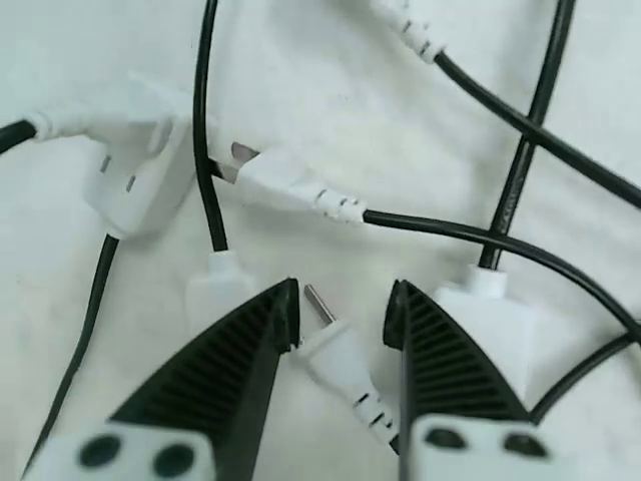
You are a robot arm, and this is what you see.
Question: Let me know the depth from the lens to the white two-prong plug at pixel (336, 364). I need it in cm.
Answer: 14.0 centimetres.

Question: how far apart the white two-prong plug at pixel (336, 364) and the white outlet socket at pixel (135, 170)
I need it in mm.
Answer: 91 millimetres.

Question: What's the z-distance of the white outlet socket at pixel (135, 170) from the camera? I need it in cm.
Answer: 15.0 centimetres.

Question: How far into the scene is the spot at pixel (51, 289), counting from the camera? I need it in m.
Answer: 0.190 metres.

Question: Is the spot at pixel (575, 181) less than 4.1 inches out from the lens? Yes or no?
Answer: No.

